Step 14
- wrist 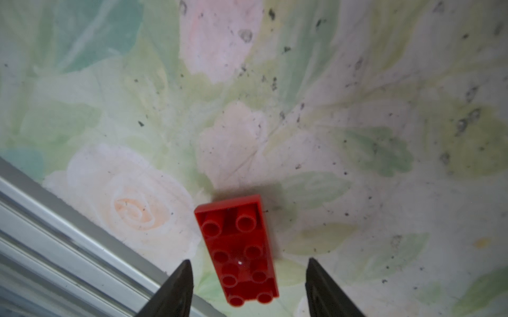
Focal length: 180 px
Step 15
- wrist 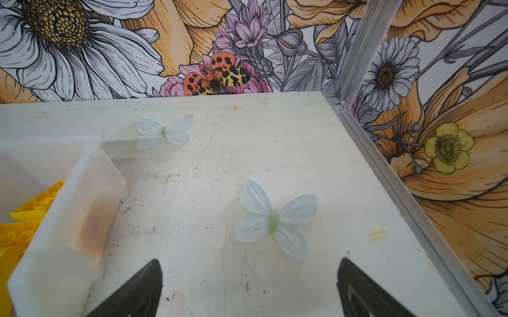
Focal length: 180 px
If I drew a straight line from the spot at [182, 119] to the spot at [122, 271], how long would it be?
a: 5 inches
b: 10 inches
b
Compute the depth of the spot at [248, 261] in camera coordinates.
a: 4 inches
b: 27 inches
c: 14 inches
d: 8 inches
d
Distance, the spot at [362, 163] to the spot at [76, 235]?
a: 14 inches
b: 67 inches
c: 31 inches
a
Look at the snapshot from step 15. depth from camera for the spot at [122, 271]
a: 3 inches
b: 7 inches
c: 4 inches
b
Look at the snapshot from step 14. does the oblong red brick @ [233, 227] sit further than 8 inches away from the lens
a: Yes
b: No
b
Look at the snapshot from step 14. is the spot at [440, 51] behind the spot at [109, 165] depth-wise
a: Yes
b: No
b
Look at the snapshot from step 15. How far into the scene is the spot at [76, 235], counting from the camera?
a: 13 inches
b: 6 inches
b
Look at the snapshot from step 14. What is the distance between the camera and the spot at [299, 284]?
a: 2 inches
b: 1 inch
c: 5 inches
c
